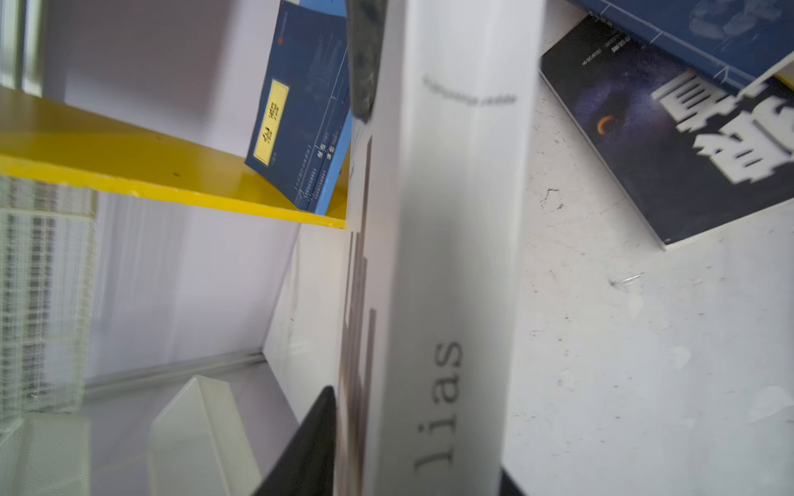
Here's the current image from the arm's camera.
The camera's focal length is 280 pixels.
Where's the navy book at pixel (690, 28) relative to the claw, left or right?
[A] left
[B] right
[B]
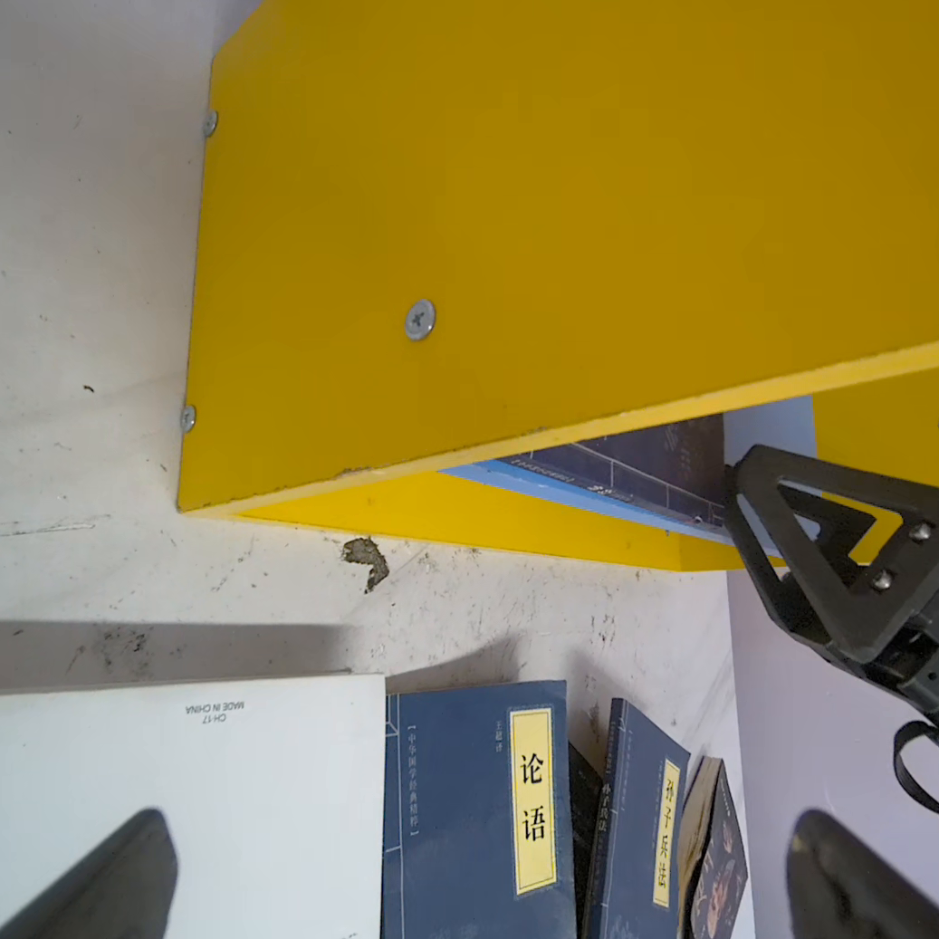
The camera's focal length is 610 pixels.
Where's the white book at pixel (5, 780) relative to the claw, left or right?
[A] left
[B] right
[A]
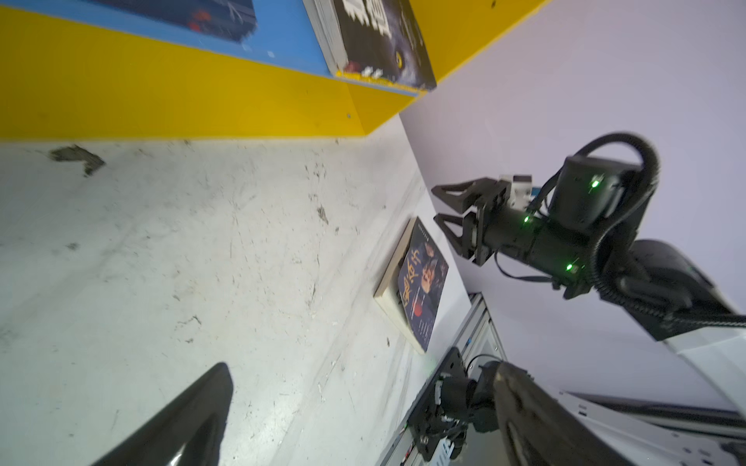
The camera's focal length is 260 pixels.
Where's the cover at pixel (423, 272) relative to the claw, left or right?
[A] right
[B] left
[A]
